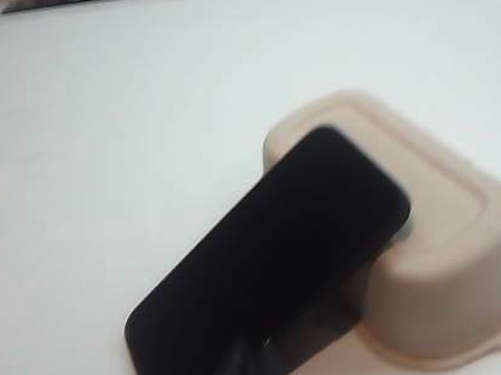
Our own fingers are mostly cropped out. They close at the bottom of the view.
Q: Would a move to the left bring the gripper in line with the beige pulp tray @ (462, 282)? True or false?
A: False
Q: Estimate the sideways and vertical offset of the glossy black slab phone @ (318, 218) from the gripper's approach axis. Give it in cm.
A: Right 1.1 cm and down 8.9 cm
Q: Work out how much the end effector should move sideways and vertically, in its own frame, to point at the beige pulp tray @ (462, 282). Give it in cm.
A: Right 7.6 cm and down 10.0 cm
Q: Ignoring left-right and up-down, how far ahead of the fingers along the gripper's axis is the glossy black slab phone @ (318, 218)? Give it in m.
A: About 0.153 m
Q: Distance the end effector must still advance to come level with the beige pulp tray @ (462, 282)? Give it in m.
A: About 0.122 m
